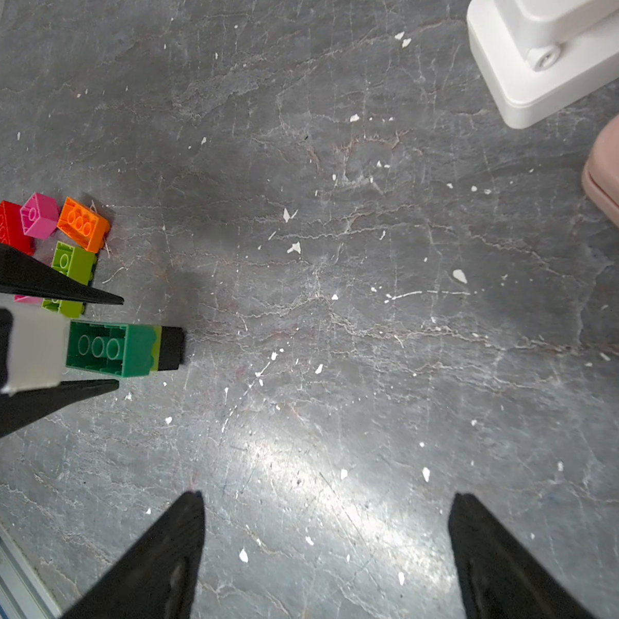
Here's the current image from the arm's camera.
Must the end effector translate rightward to align with the lego near (38, 211)? Return a boolean.
Answer:
False
Sideways adjustment for the green block near (111, 349)?
Answer:
15.1 cm left
find the forward offset of the lego near (38, 211) from the fingertips along the tool axis
Answer:
29.6 cm
In camera terms, does the TCP go up or down to point at the lego near (38, 211)?
Answer:
Up
